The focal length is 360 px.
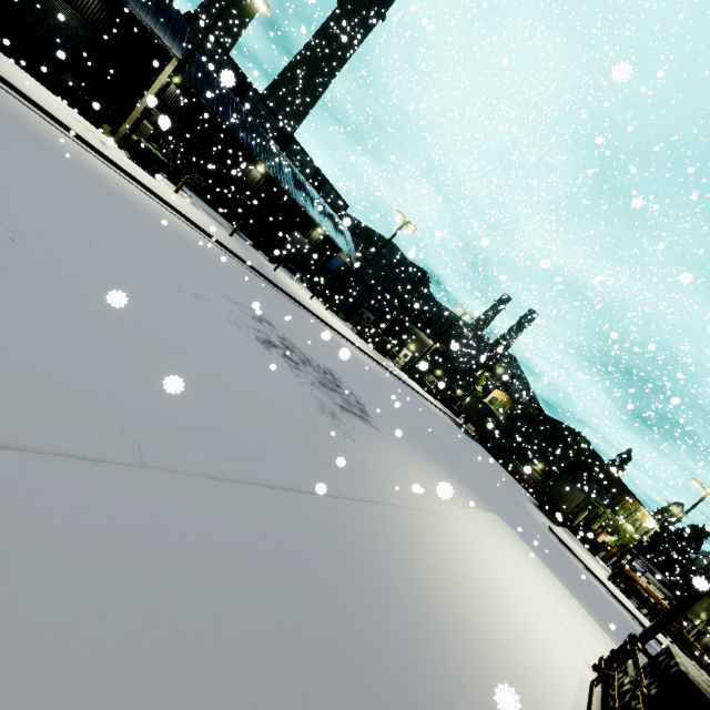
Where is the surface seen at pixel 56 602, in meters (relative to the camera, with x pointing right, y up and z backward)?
(-1.75, -1.45, -2.08)

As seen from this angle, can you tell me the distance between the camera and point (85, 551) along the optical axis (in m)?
2.40

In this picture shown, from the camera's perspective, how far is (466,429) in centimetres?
4850

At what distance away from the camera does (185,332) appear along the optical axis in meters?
7.04

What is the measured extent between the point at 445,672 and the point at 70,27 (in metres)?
32.9

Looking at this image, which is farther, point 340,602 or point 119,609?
point 340,602

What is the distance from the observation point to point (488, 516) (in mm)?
12945

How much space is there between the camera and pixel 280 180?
31.1m

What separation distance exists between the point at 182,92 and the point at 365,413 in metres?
31.9

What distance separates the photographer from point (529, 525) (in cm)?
2130

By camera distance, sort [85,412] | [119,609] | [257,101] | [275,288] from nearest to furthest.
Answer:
[119,609] < [85,412] < [275,288] < [257,101]

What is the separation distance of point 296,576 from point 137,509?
173cm

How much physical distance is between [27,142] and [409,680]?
1356 cm

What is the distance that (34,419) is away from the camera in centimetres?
286

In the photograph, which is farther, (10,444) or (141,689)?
(10,444)

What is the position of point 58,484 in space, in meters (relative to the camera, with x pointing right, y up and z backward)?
(-2.19, -0.95, -2.62)

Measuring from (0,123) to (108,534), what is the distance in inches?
452

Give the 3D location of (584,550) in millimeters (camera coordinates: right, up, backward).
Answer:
(20610, -17616, -31938)

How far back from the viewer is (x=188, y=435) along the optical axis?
15.0 feet

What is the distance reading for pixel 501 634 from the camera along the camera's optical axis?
616 centimetres

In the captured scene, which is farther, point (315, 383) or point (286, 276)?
point (286, 276)

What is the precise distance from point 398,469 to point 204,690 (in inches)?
333

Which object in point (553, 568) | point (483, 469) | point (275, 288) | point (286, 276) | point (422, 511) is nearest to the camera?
point (422, 511)
